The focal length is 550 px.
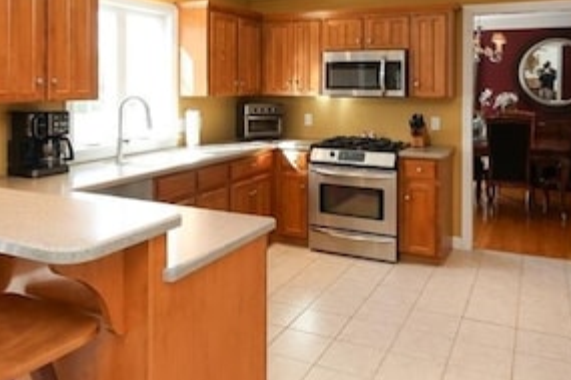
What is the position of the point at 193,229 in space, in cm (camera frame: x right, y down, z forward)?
(-35, 13, 208)

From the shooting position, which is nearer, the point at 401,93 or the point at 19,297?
the point at 19,297

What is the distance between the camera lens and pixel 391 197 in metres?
4.69

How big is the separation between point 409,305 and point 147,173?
1.97m

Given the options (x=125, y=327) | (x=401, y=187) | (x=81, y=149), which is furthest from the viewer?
(x=401, y=187)

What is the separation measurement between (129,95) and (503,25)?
605 centimetres

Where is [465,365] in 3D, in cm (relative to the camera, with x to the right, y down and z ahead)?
(95, 91, 311)

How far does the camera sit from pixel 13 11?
287cm

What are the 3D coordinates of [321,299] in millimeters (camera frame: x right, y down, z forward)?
(244, 734, 3983)

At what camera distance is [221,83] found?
16.2ft

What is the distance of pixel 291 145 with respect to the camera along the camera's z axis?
5.19 meters

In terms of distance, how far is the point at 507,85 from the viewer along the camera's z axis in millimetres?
8427

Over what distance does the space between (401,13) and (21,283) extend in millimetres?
4009

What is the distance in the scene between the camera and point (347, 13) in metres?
5.01

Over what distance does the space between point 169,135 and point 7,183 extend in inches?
72.5

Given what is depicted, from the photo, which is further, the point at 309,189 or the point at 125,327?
the point at 309,189

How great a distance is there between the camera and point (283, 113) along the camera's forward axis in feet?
19.0

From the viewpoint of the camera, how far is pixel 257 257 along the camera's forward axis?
2.17m

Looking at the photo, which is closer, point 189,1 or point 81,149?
point 81,149

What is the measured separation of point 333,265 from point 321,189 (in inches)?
26.5

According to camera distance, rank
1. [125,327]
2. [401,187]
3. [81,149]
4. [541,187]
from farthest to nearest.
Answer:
[541,187], [401,187], [81,149], [125,327]

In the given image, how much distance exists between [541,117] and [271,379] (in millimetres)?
6789

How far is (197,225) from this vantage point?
2145 millimetres
